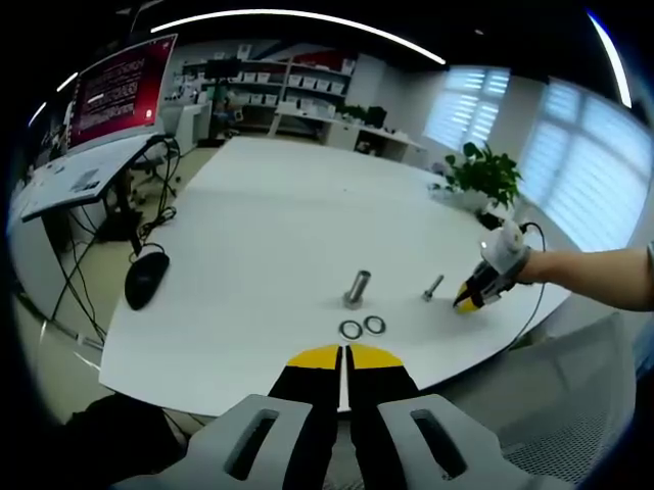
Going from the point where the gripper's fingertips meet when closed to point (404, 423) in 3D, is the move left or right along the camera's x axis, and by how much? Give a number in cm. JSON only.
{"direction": "right", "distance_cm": 2.2}

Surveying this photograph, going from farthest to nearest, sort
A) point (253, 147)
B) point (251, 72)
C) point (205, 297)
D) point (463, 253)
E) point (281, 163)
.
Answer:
point (251, 72) > point (253, 147) > point (281, 163) > point (463, 253) > point (205, 297)

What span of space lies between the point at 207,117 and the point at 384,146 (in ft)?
10.887

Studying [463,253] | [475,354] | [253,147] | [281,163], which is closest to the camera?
[475,354]

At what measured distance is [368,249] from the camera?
0.466 m

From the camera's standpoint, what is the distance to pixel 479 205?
0.915 metres

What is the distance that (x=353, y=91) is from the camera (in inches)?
166.21

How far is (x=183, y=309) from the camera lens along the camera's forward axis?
24.4cm

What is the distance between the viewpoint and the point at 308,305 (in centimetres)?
31.7

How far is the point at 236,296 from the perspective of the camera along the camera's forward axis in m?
0.293

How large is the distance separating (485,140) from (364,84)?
3284mm

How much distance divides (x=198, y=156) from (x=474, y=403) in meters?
3.860

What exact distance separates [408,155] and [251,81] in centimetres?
405.5

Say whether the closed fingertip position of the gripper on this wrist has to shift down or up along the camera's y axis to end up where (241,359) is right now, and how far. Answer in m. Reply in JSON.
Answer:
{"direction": "down", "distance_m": 0.087}

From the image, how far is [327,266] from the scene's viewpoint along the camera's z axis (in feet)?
1.289

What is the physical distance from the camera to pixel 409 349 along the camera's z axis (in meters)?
0.295

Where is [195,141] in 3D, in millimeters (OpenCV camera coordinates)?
(-2625, -1961, 2929)

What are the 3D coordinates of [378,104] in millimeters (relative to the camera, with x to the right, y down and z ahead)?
(963, -3610, 4479)

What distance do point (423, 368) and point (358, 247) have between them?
0.276 metres

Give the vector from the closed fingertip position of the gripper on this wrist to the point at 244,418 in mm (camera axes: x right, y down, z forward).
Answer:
(-28, 3, -76)

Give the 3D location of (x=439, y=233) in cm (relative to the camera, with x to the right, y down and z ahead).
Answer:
(31.7, -5.0, 63.5)

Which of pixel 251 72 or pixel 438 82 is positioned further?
pixel 251 72

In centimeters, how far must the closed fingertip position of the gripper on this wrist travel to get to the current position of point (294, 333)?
17.5

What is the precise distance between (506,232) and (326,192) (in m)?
0.503

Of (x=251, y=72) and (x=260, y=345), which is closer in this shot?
(x=260, y=345)

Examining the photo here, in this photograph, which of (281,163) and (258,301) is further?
(281,163)

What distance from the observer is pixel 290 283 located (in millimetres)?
341
